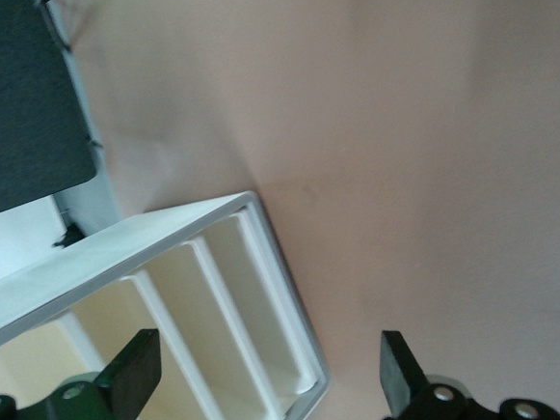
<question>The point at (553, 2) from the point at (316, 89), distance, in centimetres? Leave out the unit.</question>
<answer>17.2</answer>
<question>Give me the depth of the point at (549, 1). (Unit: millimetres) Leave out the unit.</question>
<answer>194</answer>
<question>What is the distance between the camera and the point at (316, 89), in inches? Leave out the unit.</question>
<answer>12.6</answer>
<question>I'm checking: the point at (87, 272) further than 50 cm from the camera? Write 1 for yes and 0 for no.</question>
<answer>0</answer>
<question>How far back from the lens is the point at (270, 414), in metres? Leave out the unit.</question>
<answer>0.442</answer>
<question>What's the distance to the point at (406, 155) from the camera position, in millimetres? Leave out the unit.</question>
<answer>288</answer>
